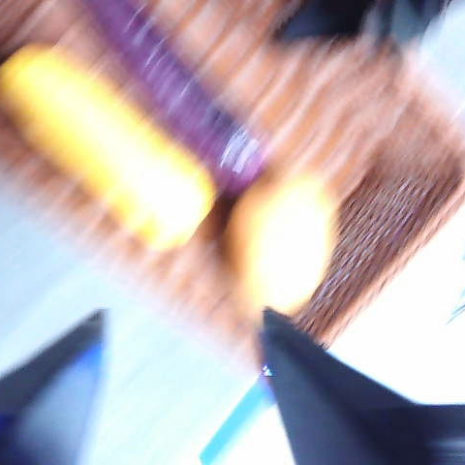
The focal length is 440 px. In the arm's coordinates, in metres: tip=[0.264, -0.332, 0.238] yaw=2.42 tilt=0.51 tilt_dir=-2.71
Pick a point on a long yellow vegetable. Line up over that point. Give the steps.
Long yellow vegetable: at (71, 113)
Where the gripper would land: (122, 295)
Gap right in the image: about -0.038 m
Gap up in the image: about 0.112 m
Image right, in the arm's axes = (cos(yaw), sin(yaw)) = (cos(2.42), sin(2.42)) = (-0.751, 0.661)
Image up, in the arm's axes = (-sin(yaw), cos(yaw)) = (-0.661, -0.751)
Move = gap right * image right + gap up * image up = -0.038 * (-0.751, 0.661) + 0.112 * (-0.661, -0.751) = (-0.045, -0.109) m
Goal = tip + move = (0.264, -0.332) + (-0.045, -0.109) = (0.219, -0.441) m
Distance to move = sqrt((-0.045)^2 + (-0.109)^2) = 0.118 m
Lined up already (within 0.02 m)? 0.118 >= 0.02, so no
